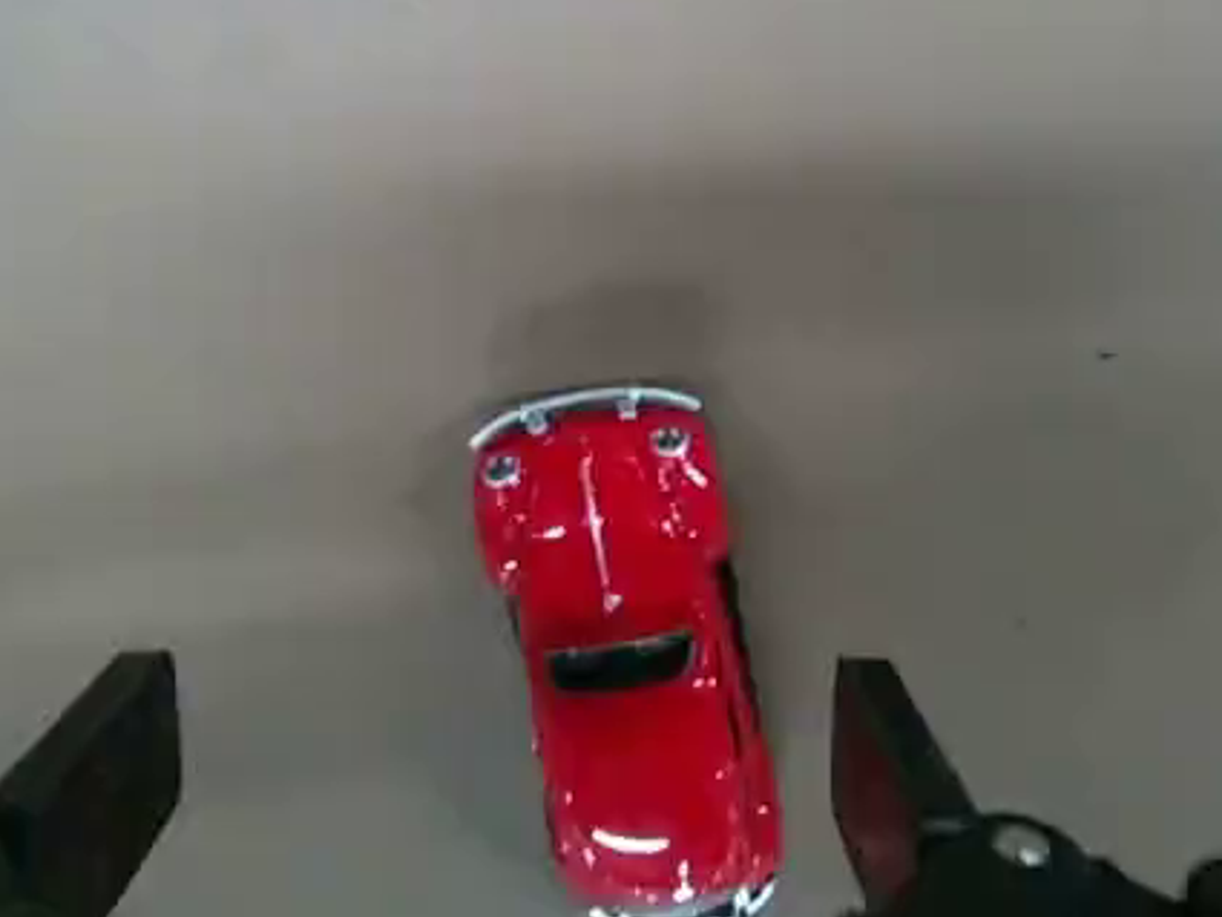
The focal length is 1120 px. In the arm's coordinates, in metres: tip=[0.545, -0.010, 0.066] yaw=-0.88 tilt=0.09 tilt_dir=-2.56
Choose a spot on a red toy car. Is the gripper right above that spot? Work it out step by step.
Red toy car: at (602, 513)
Going straight down, the gripper lands at: (530, 548)
Offset right in the image ≈ 0.013 m
Offset up in the image ≈ 0.006 m
Image right, in the arm's axes = (cos(yaw), sin(yaw)) = (cos(-0.88), sin(-0.88)) = (0.637, -0.771)
Image up, in the arm's axes = (-sin(yaw), cos(yaw)) = (0.771, 0.637)
Move = offset right * image right + offset up * image up = 0.013 * (0.637, -0.771) + 0.006 * (0.771, 0.637) = (0.013, -0.006) m
Target = tip + move = (0.545, -0.010) + (0.013, -0.006) = (0.558, -0.016) m
Distance to move = sqrt(0.013^2 + (-0.006)^2) = 0.014 m
Lined up (within 0.02 m)? 0.014 < 0.02, so yes
